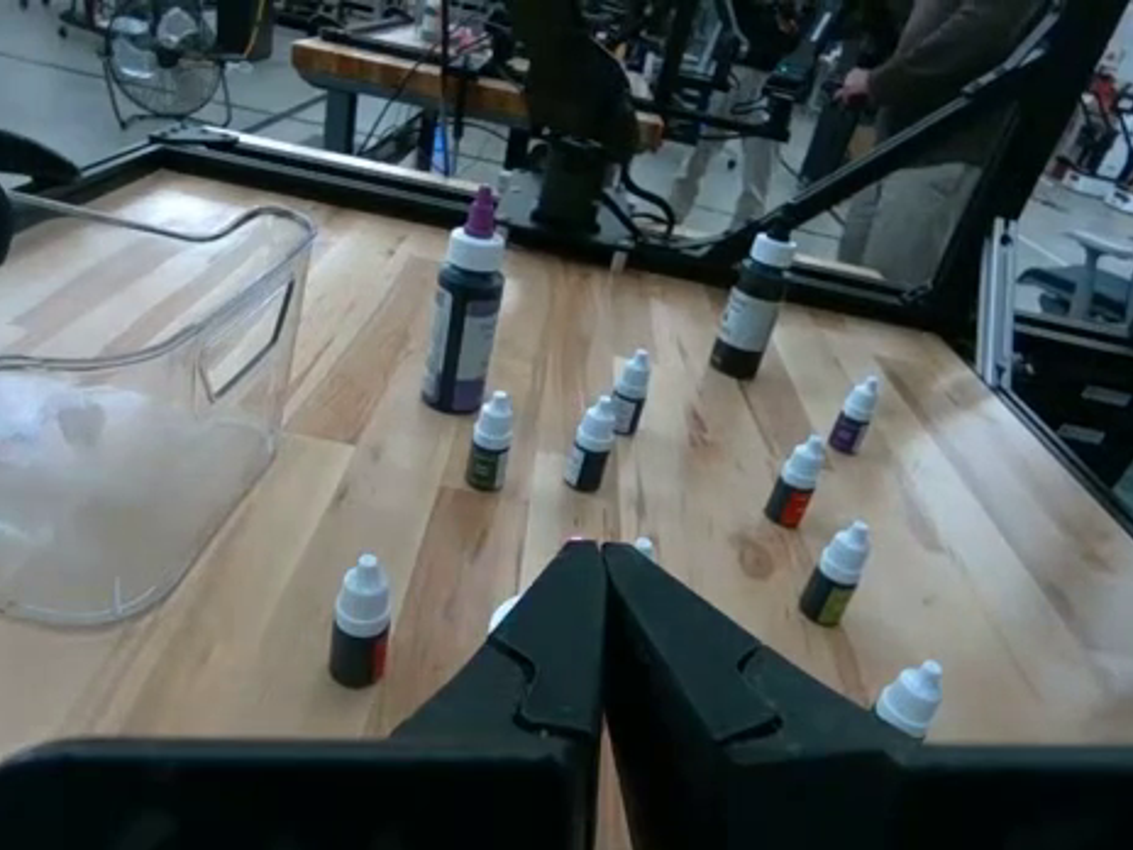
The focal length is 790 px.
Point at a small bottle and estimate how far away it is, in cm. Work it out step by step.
Location: (833, 582)
Opposite edges: (813, 621), (862, 523)
Size in pixels = √((862 − 813)² + (621 − 523)²) = 110 px
True size ≈ 4.8 cm
Distance from the camera = focal length × true size ÷ size in pixels = 790 × 4.8 ÷ 110 = 34.5 cm
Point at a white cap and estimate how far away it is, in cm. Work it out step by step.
Location: (367, 587)
Opposite edges: (362, 555), (362, 636)
Size in pixels = 636 − 555 = 81 px
True size ≈ 2.6 cm
Distance from the camera = focal length × true size ÷ size in pixels = 790 × 2.6 ÷ 81 = 25.4 cm
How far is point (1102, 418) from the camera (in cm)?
71.4
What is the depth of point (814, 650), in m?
0.33
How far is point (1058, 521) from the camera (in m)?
0.46
